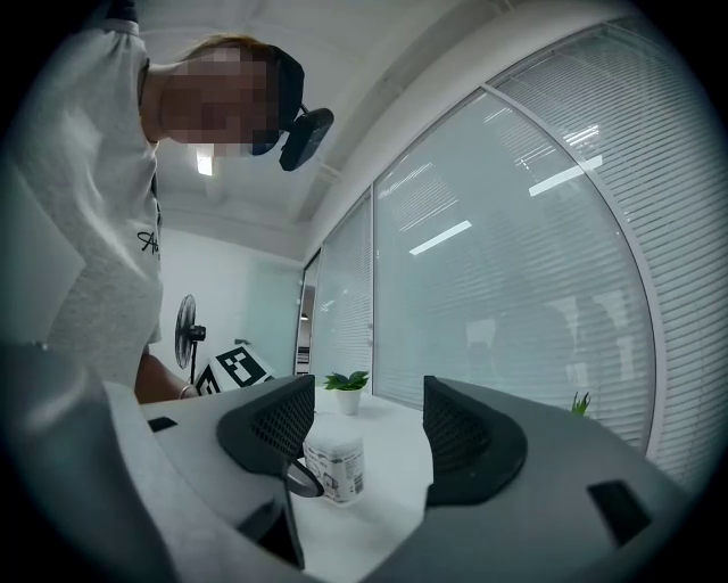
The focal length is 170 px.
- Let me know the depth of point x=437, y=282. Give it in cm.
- 67.5cm
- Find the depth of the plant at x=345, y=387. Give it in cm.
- 57.1cm
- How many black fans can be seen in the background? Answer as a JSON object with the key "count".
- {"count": 1}
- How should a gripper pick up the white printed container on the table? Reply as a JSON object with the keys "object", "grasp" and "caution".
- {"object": "white printed container", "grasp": "close the jaws on opposite sides of its body", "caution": "keep it upright and squeeze gently so it is not crushed or tipped"}
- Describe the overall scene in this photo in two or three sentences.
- A wide fisheye view looks out between two dark gripper jaws over a white table in a bright indoor room. A person in a light grey top and a dark cap leans in from the left, and a large glass partition with blinds runs along the right. Greenery, a white printed container and a black fan are also in view.
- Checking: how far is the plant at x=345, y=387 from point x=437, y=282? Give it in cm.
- 53.8cm
